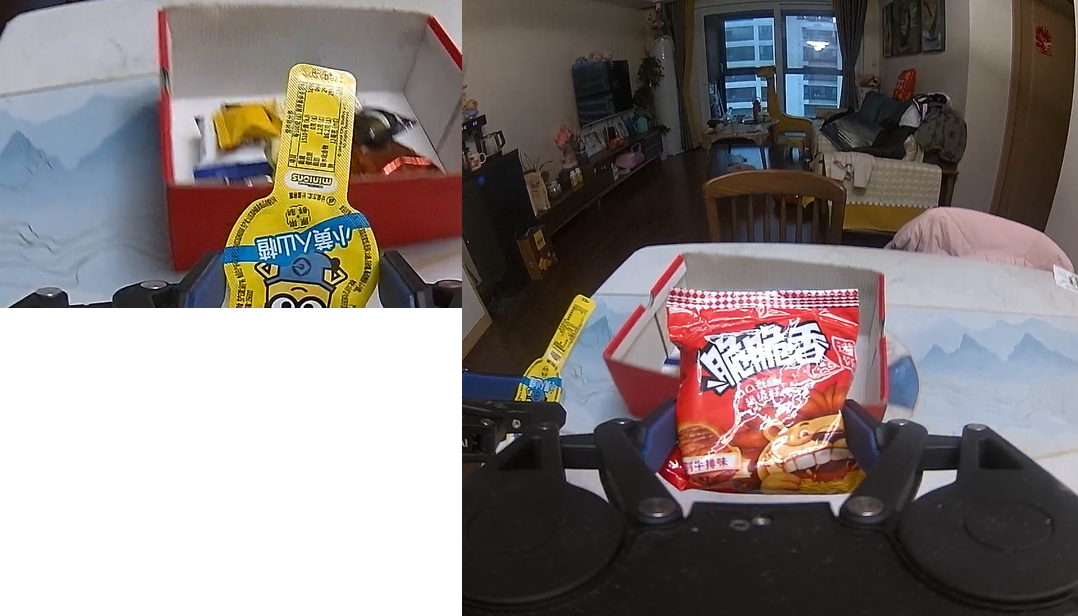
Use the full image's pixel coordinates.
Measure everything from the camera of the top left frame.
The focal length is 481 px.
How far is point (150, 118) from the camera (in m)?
0.45
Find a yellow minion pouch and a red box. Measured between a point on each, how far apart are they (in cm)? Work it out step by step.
Yellow minion pouch: at (304, 270), depth ≈ 15.0 cm
Red box: at (414, 207), depth ≈ 34.1 cm
Offset across the image ≈ 8.1 cm
Depth offset = 34.1 - 15.0 = 19.1 cm
Total distance = √(offset across the image² + depth offset²) = √(8.1² + 19.1²) = 20.7 cm
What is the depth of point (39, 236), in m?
0.34
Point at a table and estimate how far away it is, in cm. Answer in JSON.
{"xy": [51, 130], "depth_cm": 42.1}
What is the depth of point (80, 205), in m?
0.37
